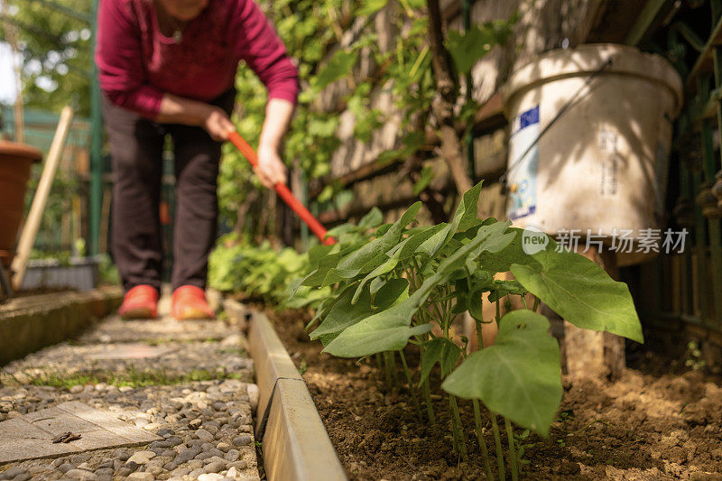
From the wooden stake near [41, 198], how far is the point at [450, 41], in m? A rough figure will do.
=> 1.6 metres
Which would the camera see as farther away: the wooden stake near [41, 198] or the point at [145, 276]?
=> the wooden stake near [41, 198]
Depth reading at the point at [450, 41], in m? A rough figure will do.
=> 1.6 metres
